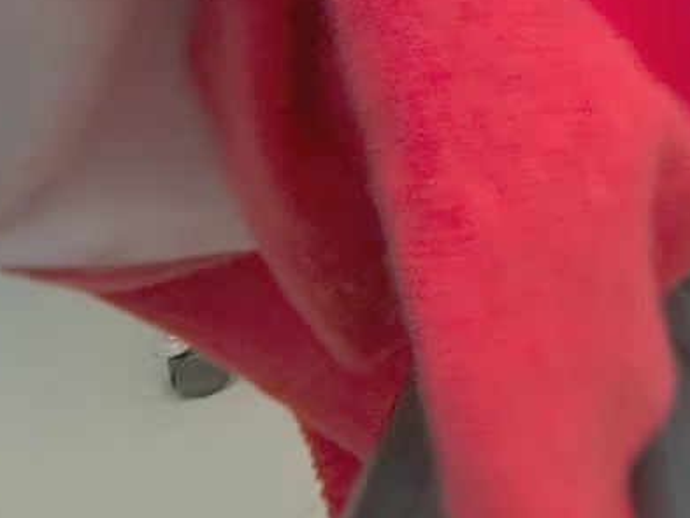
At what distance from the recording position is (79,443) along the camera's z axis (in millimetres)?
921

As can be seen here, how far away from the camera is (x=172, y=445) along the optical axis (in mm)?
902

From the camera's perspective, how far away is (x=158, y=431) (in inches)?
36.25

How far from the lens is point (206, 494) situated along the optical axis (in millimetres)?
843

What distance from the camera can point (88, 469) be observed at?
89.3cm

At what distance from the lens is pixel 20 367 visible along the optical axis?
3.377ft
